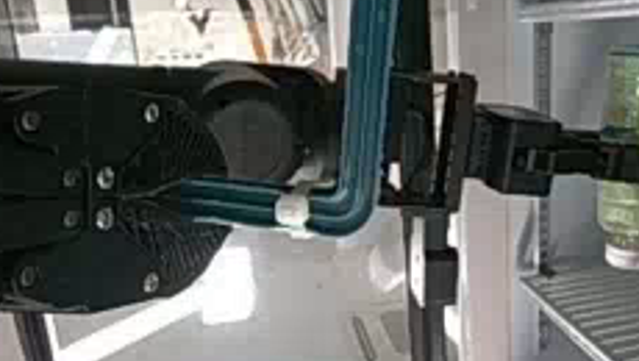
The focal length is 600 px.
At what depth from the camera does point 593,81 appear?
23.80 inches

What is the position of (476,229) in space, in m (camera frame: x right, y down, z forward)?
(0.169, 0.052, 0.628)

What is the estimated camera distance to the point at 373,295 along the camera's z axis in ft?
2.411

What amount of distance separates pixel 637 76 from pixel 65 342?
77.5 cm

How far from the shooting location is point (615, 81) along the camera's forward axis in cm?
44.0

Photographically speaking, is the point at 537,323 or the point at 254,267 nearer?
the point at 537,323

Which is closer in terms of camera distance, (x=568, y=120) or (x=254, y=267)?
(x=568, y=120)

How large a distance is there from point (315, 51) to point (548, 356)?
455 millimetres

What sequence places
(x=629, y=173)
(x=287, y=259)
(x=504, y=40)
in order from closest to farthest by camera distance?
(x=629, y=173) → (x=504, y=40) → (x=287, y=259)

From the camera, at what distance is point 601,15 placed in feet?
1.370

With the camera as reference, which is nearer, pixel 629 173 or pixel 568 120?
pixel 629 173

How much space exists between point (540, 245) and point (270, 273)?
0.329 m

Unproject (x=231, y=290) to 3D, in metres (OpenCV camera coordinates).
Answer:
(-0.106, 0.138, 0.780)

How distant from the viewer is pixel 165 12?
73.2 centimetres

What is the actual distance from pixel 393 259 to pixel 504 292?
0.458 ft

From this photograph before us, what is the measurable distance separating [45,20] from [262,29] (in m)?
0.248

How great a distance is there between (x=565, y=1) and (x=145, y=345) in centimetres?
66.3

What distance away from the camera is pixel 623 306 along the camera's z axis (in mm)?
675

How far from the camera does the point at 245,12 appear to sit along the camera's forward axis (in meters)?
0.720

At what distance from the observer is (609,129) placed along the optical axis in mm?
446

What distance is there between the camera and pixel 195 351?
0.809m

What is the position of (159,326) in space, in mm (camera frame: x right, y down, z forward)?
(-202, 190, 816)

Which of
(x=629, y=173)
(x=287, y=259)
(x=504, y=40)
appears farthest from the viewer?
(x=287, y=259)
